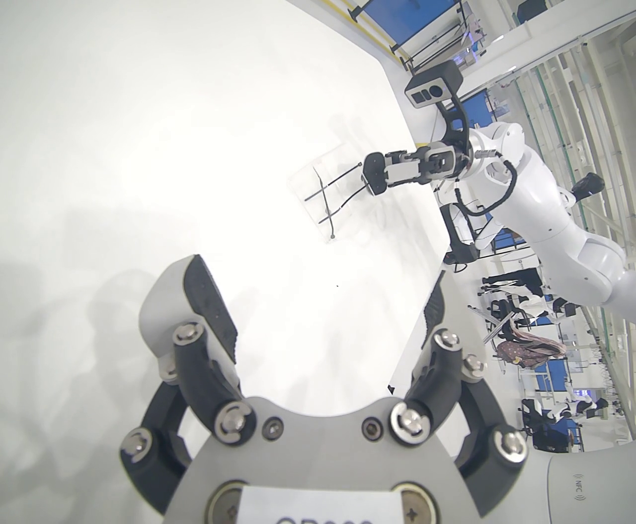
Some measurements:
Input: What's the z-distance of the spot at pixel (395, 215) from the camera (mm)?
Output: I'd estimate 469 mm.
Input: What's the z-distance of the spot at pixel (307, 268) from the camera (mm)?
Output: I'd estimate 250 mm.
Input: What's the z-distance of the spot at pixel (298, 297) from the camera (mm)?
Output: I'd estimate 230 mm.
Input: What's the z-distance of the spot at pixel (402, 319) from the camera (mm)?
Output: I'd estimate 386 mm.
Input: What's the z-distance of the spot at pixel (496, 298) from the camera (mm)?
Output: I'd estimate 3230 mm.
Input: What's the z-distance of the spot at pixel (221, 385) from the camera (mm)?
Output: I'd estimate 71 mm.
